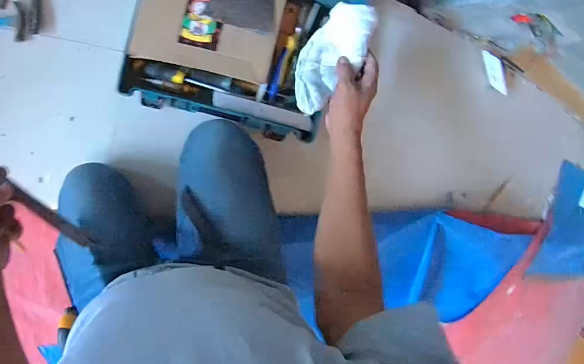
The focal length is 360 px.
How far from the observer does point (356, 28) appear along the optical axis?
21.60 inches

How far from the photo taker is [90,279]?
19.25 inches

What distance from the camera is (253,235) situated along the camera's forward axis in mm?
566

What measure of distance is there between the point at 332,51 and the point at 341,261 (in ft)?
1.101

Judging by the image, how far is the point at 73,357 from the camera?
246mm

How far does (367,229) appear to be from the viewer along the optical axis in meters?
0.477

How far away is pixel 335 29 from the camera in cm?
56.0

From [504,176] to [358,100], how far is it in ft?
2.394

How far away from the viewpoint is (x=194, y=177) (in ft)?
2.028

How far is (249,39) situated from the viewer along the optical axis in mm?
644

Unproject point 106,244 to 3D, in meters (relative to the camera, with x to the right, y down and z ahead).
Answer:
(-0.299, 0.107, 0.529)

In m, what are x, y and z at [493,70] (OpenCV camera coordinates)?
(0.547, -0.270, 0.808)

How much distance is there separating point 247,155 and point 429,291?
718 mm

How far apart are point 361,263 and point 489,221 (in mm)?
760

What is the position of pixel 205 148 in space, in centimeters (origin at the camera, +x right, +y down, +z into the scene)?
(-15.9, -6.2, 64.9)

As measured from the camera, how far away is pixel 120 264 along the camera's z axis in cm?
51.3
